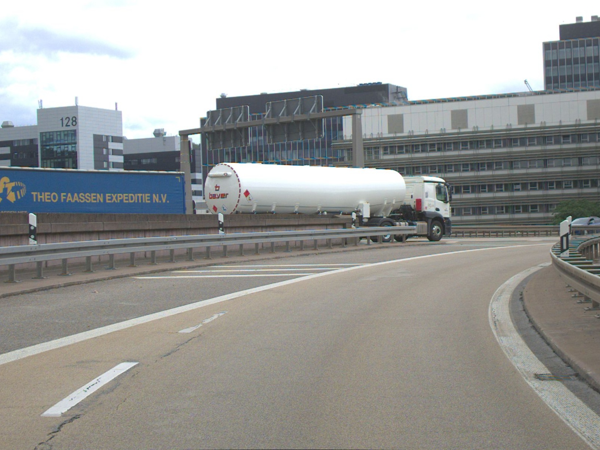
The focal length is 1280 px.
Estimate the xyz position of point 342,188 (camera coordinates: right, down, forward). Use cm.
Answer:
(184, -157, 5570)

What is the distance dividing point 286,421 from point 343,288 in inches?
585

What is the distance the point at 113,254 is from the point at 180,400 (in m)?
16.6

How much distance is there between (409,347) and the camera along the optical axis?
46.9 feet

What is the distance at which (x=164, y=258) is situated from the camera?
3065 centimetres

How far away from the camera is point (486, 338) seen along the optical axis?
1531 cm

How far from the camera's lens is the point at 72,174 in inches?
2519

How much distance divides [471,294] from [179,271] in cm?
827

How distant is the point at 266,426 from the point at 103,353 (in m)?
4.53

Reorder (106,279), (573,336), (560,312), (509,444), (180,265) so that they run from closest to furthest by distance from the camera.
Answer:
(509,444)
(573,336)
(560,312)
(106,279)
(180,265)

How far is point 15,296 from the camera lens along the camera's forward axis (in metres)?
20.2

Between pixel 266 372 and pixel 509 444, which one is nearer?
pixel 509 444

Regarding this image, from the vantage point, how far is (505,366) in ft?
41.1

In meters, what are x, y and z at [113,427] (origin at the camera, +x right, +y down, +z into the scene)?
(-1.29, 1.39, 8.86)

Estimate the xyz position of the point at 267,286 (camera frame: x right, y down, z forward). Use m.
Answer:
(-0.62, 1.16, 24.29)

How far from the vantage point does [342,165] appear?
5692 centimetres

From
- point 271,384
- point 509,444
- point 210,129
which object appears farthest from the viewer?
point 210,129

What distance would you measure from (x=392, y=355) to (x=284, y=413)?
4.00 meters

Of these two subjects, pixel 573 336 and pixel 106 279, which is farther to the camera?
pixel 106 279

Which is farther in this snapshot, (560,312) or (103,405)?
(560,312)

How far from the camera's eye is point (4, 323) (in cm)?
1604

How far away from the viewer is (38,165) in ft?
205

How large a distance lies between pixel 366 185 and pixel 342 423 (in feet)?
157
